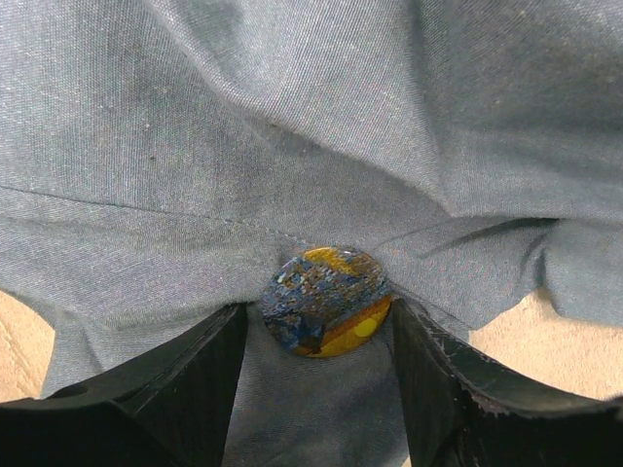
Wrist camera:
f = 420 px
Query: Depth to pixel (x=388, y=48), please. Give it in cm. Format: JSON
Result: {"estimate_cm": 8.4}
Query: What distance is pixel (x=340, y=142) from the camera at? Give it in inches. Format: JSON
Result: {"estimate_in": 3.6}
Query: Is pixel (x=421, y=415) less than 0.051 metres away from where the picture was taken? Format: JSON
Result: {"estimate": false}
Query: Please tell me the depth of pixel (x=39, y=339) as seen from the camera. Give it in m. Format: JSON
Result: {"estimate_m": 0.158}
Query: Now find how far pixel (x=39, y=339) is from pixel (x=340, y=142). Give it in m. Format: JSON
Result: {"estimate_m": 0.138}
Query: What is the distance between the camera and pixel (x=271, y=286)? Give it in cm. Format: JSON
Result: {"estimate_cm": 13.6}
